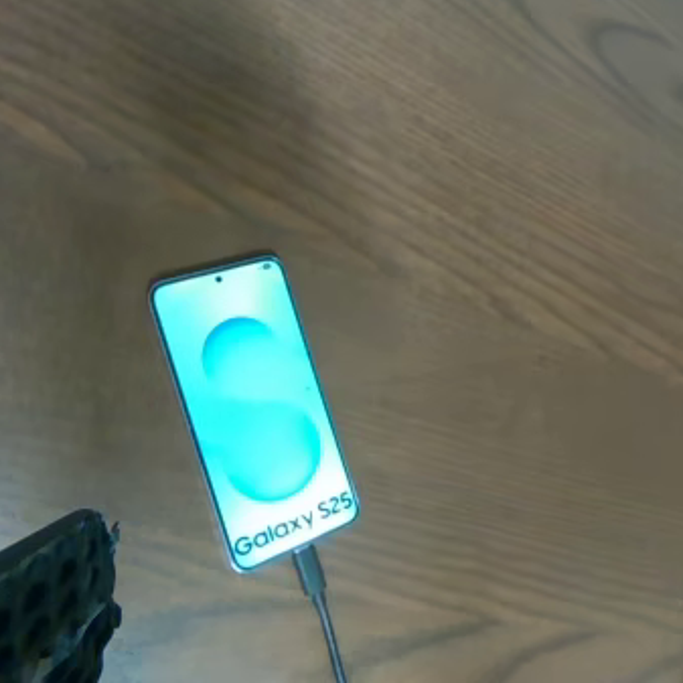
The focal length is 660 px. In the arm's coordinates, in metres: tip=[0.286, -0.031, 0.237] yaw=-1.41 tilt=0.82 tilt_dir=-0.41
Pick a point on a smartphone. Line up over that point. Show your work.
Smartphone: pixel (282, 489)
Where the gripper would land: (137, 485)
Gap right in the image ≈ 0.066 m
Gap up in the image ≈ -0.003 m
Image right, in the arm's axes = (cos(yaw), sin(yaw)) = (cos(-1.41), sin(-1.41)) = (0.160, -0.987)
Image up, in the arm's axes = (-sin(yaw), cos(yaw)) = (0.987, 0.160)
Move = gap right * image right + gap up * image up = 0.066 * (0.160, -0.987) + (-0.003) * (0.987, 0.160) = (0.008, -0.066) m
New position = tip + move = (0.286, -0.031) + (0.008, -0.066) = (0.294, -0.097) m
Length of the move = sqrt(0.008^2 + (-0.066)^2) = 0.066 m
Lined up to begin with (within 0.02 m)? 0.066 >= 0.02, so no
